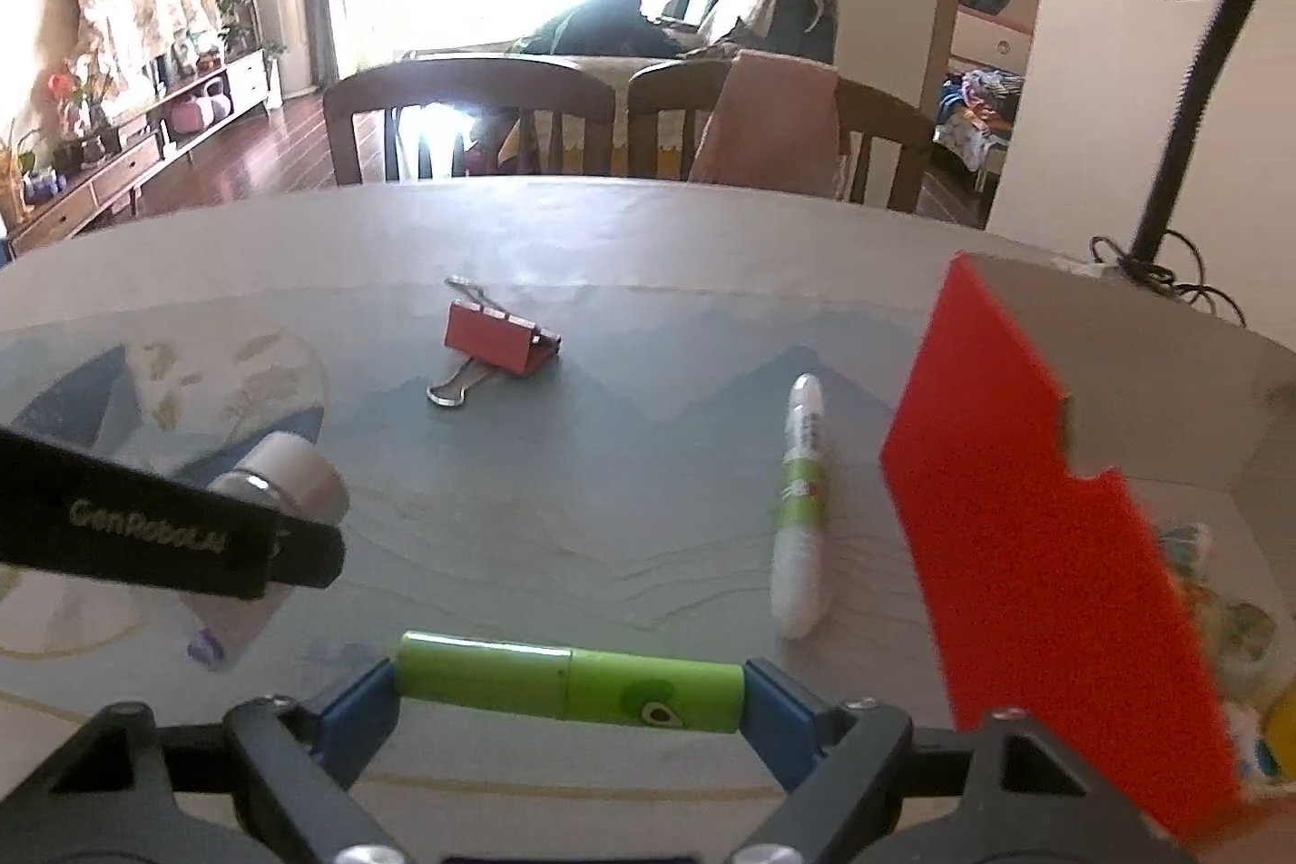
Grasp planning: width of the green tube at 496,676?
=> About 0.014 meters.
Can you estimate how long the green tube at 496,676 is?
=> About 0.067 meters.
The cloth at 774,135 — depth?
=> About 0.789 meters.
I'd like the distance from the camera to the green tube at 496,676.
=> About 0.125 meters.
